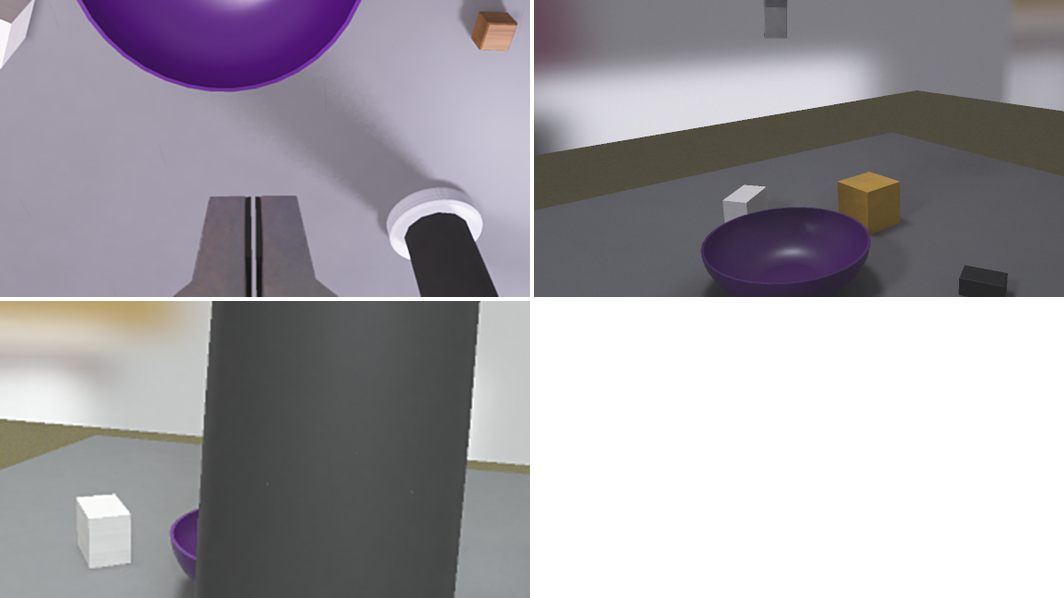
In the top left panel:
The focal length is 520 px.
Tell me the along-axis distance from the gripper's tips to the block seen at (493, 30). Estimated 251 millimeters.
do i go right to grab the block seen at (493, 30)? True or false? True
